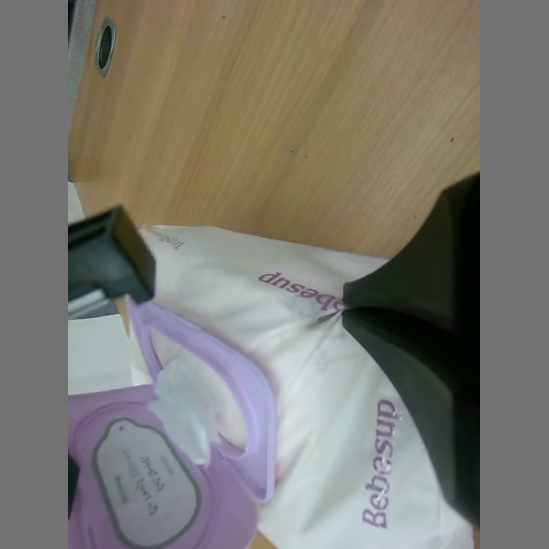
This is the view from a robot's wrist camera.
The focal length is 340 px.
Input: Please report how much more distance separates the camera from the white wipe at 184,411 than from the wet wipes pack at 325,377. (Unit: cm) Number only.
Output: 2.7
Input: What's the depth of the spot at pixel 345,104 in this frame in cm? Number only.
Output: 17.9
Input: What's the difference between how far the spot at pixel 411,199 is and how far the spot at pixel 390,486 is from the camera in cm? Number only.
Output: 3.8
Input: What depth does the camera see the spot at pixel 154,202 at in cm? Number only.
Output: 33.5
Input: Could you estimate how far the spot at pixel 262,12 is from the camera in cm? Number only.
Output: 22.8
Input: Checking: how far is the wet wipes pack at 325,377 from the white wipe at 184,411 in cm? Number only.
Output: 6.7
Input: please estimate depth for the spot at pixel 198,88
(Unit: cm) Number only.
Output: 28.5
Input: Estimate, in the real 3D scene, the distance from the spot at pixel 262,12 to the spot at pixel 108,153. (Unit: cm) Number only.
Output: 29.2
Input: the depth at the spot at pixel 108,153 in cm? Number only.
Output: 43.3
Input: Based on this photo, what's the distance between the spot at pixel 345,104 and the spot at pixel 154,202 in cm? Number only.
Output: 22.4
